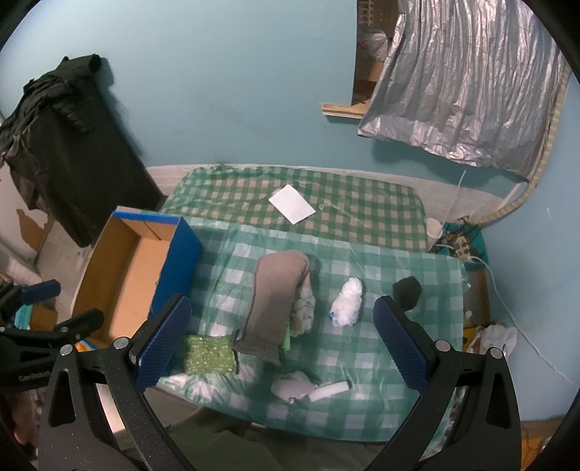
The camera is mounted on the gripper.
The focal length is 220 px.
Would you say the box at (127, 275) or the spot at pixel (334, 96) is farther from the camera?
spot at pixel (334, 96)
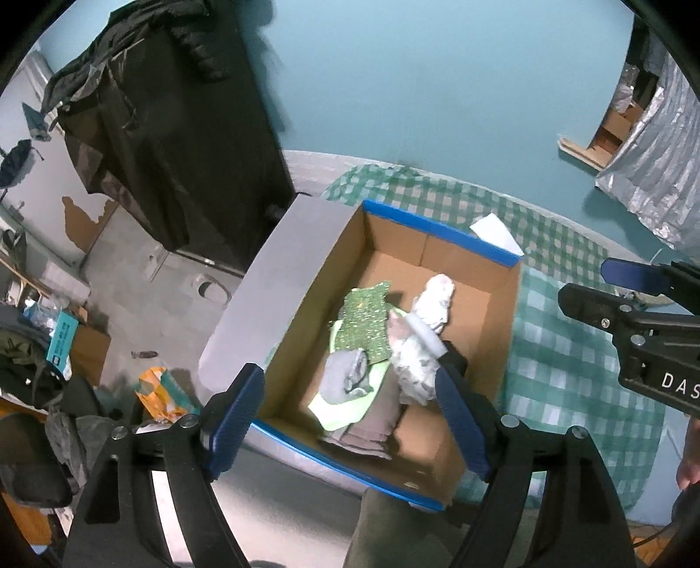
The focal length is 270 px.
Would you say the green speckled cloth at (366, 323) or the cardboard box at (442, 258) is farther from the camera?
cardboard box
